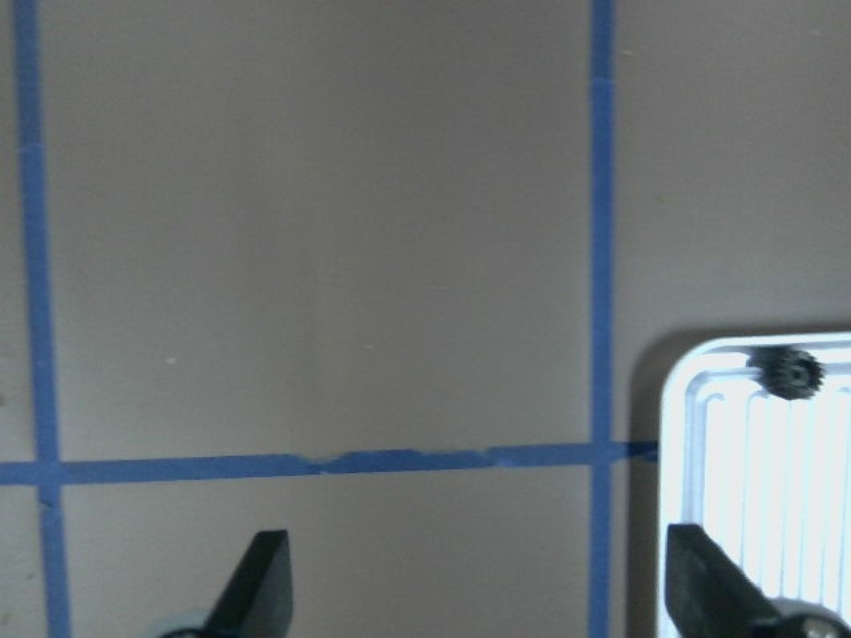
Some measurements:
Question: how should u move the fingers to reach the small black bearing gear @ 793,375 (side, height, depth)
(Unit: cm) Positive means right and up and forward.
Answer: 14.8, 2.0, 11.4

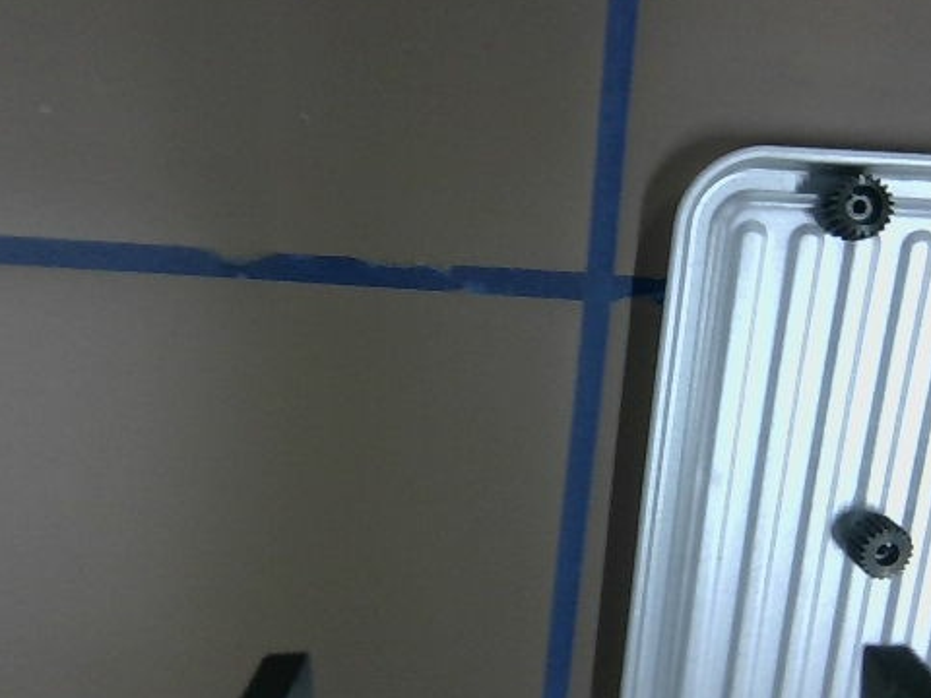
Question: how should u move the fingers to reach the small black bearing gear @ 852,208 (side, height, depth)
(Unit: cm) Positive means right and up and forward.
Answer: 10.2, 8.7, 15.6

